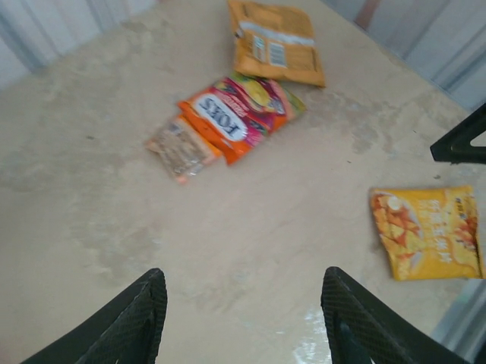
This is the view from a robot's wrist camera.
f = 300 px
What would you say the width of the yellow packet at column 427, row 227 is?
5.4 inches
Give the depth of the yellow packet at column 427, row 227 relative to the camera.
16.6 inches
